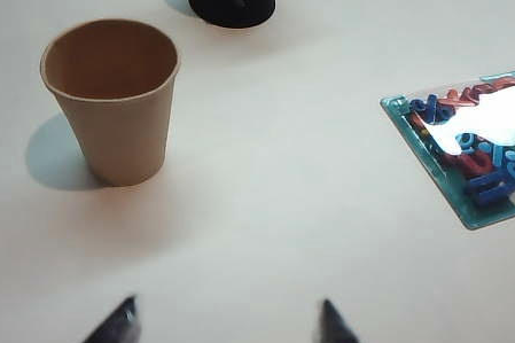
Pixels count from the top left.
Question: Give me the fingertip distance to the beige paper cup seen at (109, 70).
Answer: 278mm

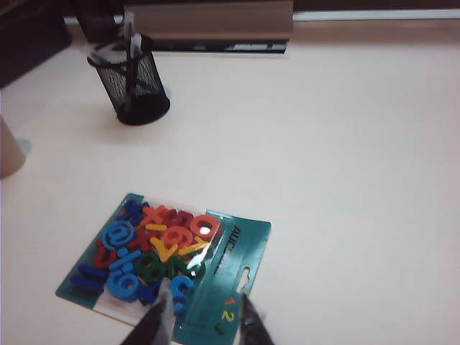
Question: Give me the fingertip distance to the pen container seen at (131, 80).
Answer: 404mm

